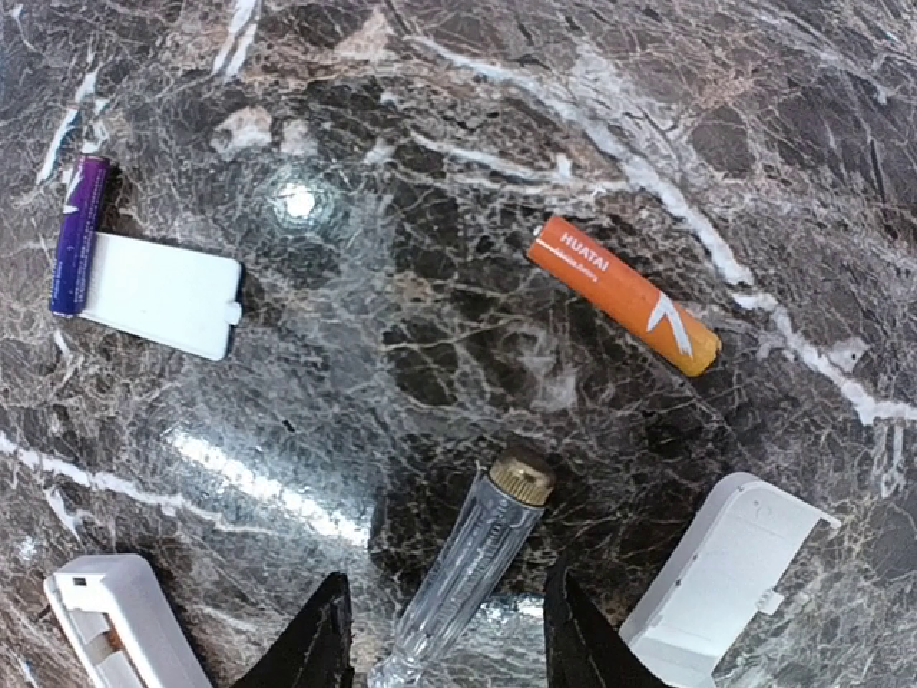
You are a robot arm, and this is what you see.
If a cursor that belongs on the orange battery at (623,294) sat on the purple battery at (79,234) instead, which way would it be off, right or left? left
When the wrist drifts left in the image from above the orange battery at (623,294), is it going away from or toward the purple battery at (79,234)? toward
